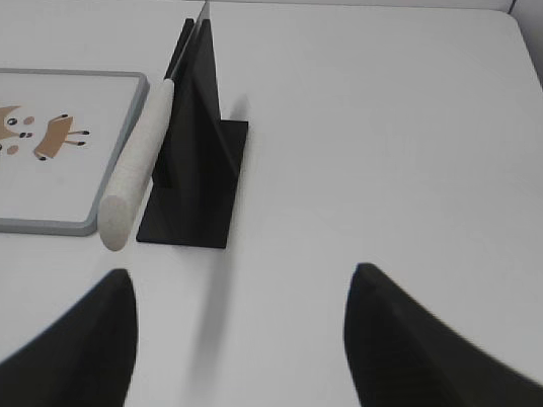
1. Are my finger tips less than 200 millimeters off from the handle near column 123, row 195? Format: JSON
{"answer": true}
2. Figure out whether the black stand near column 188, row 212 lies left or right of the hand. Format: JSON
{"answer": "left"}
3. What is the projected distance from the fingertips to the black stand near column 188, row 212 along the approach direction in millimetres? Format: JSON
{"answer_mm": 269}
